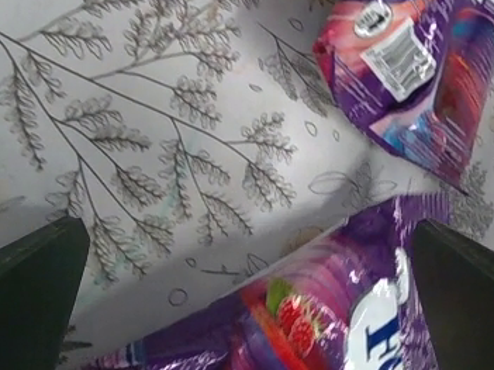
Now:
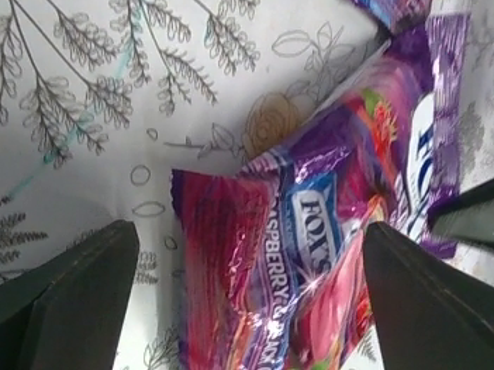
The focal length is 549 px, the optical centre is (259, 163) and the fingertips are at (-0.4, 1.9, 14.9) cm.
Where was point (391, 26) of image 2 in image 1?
[433, 169]
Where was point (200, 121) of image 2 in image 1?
[236, 251]
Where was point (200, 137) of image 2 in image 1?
[236, 265]
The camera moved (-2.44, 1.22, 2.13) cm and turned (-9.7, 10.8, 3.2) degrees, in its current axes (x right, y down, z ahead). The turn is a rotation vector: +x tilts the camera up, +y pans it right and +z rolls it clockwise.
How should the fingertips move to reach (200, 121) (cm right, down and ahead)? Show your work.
Match in image 1: (236, 251)
Lens distortion: small
Corrected for the turn = (236, 251) rotated by (9.7, -10.8, -3.2) degrees = (134, 162)
Parallax in x = 134 − 200 = -66 px
Pixels from centre = 134 − 259 = -125 px
Depth = (focal length × move right − pixels from centre × move ahead) ÷ parallax = (549 × (-2.44) − (-125) × 2.13) ÷ (-66) = (-1339.56 − (-266.25)) ÷ (-66) = -1073.31 ÷ (-66) = 16.3 cm
Right of the camera = (x − centre x) × depth ÷ focal length = (200 − 259) × 16.3 ÷ 549 = -1.8 cm
Down from the camera = (y − centre y) × depth ÷ focal length = (121 − 163) × 16.3 ÷ 549 = -1.2 cm
From the fingertips = (right, down, depth) − fingertips = (-1.8, -1.2, 16.3) − (-0.4, 1.9, 14.9) = (-1.4, -3.1, 1.4) cm
Would closing now pinch that exact spot? no
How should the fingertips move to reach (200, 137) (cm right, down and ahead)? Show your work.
Match in image 1: (236, 265)
Lens distortion: small
Corrected for the turn = (236, 265) rotated by (9.7, -10.8, -3.2) degrees = (135, 176)
Parallax in x = 135 − 200 = -65 px
Pixels from centre = 135 − 259 = -124 px
Depth = (focal length × move right − pixels from centre × move ahead) ÷ parallax = (549 × (-2.44) − (-124) × 2.13) ÷ (-65) = (-1339.56 − (-264.12)) ÷ (-65) = -1075.44 ÷ (-65) = 16.5 cm
Right of the camera = (x − centre x) × depth ÷ focal length = (200 − 259) × 16.5 ÷ 549 = -1.8 cm
Down from the camera = (y − centre y) × depth ÷ focal length = (137 − 163) × 16.5 ÷ 549 = -0.8 cm
From the fingertips = (right, down, depth) − fingertips = (-1.8, -0.8, 16.5) − (-0.4, 1.9, 14.9) = (-1.4, -2.7, 1.6) cm
Would closing now pinch that exact spot? no
